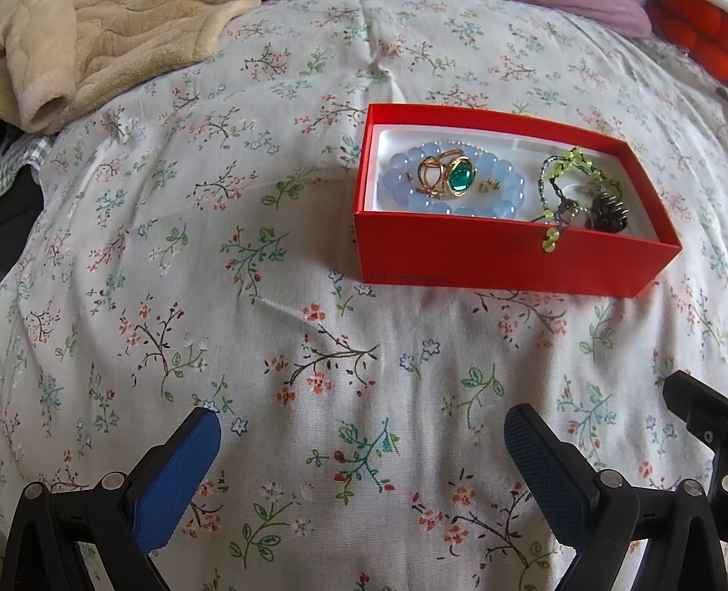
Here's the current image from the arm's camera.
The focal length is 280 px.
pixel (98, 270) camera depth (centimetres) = 22
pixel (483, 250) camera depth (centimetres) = 15
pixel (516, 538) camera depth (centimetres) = 12
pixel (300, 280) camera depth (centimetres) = 18
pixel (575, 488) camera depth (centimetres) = 5
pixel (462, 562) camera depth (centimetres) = 12
